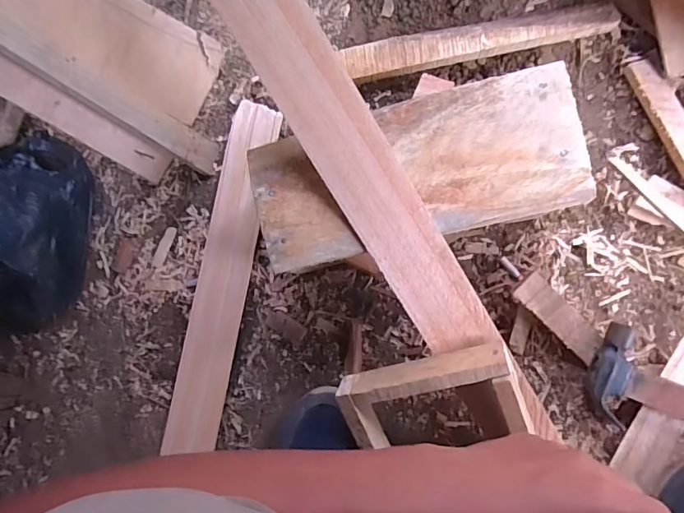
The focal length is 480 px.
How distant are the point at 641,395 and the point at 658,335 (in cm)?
7.4

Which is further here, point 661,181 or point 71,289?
point 71,289

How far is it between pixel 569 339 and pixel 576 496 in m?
0.203

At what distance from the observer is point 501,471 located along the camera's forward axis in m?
0.296

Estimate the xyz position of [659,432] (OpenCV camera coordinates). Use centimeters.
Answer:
(29.6, 16.4, 44.6)

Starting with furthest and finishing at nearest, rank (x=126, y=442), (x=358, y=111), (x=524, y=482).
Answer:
(x=126, y=442), (x=358, y=111), (x=524, y=482)

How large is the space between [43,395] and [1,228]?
19.8 centimetres

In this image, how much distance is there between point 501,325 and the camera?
0.485 metres

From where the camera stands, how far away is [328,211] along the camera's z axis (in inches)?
15.70

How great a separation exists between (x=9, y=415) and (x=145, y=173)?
32.4 centimetres

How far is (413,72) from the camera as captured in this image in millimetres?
518

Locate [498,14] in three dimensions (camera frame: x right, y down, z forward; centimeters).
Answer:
(17.0, -26.3, 51.9)

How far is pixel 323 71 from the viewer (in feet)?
1.182

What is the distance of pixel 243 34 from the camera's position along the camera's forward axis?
35.6cm

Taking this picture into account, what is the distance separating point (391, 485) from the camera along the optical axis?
0.917 feet

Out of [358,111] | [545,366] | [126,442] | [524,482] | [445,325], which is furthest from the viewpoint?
[126,442]

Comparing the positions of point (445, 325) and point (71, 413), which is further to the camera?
point (71, 413)

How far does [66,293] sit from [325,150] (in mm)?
371

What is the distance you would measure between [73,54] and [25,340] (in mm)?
346

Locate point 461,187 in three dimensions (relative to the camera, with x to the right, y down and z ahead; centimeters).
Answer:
(9.7, -5.6, 38.9)

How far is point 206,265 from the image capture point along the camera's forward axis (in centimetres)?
52.9

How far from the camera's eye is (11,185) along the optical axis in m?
0.500
